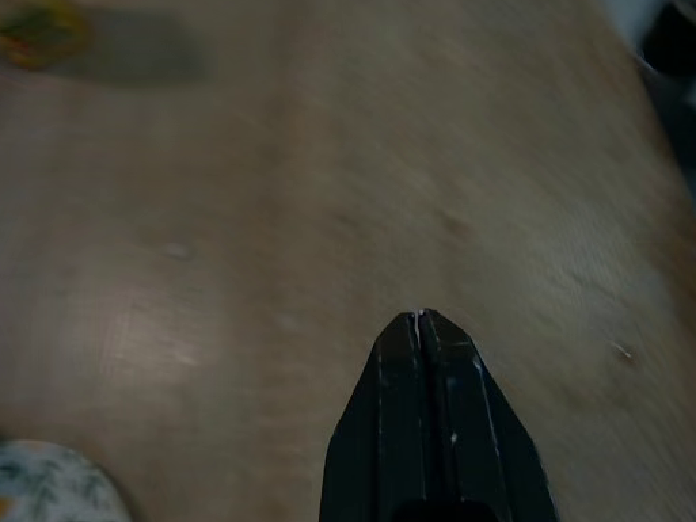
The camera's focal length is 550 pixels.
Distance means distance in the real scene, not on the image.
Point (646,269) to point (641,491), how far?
115 mm.

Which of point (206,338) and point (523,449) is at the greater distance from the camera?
Point (206,338).

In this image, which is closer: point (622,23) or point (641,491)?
Point (641,491).

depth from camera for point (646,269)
284 mm.

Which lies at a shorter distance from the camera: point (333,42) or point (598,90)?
Point (598,90).

